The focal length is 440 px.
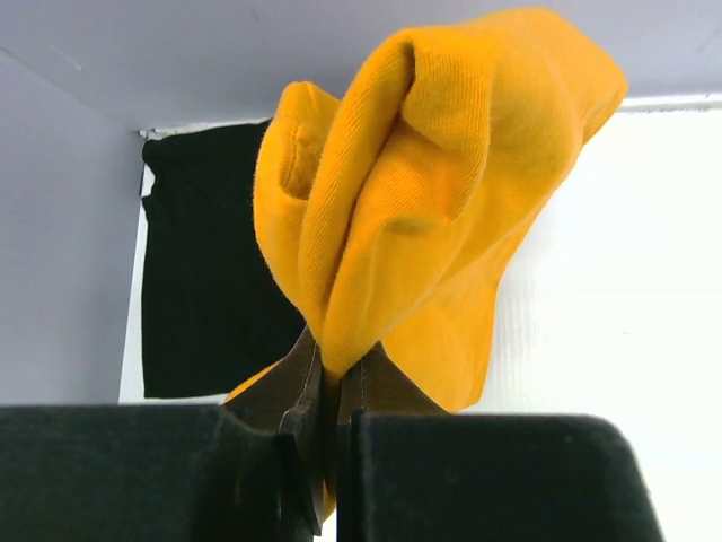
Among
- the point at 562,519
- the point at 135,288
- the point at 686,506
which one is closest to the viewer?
the point at 562,519

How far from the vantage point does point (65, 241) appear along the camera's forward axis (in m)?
0.395

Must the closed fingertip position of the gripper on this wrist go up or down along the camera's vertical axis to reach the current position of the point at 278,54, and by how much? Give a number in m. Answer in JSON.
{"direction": "up", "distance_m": 0.189}

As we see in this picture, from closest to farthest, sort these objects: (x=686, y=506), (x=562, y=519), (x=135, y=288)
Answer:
1. (x=562, y=519)
2. (x=686, y=506)
3. (x=135, y=288)

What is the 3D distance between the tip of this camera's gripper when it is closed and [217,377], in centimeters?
26.6

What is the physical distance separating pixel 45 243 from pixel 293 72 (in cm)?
25.7

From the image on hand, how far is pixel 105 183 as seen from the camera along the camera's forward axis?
43.5cm

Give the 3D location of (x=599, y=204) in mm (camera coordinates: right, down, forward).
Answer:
(190, -58, 353)

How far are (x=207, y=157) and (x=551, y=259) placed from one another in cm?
31.5

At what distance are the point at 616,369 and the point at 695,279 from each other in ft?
0.297

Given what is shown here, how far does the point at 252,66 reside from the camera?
1.157 ft

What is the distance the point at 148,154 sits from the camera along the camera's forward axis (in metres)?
0.417

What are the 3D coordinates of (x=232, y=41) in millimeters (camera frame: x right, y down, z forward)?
(-96, -172, 320)

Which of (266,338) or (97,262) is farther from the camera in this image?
(97,262)

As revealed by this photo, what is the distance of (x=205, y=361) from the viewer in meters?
0.382

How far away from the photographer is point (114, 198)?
0.446 metres

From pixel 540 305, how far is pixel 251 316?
24.1 cm

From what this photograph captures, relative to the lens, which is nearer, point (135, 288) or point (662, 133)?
point (662, 133)

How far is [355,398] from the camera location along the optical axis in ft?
0.273

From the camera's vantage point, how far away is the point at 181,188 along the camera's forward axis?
0.409 m

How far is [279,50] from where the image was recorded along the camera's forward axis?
0.330 m

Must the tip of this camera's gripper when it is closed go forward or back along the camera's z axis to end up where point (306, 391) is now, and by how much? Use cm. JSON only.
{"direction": "back", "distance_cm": 6.3}

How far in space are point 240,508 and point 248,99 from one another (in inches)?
16.50

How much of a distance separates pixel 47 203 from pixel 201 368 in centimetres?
19.4

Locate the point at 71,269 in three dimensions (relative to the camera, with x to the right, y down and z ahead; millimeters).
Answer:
(-269, -7, 402)

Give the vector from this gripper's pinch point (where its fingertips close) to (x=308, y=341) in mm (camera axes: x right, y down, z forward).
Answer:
(-8, -1, -31)

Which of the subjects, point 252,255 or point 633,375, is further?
point 252,255
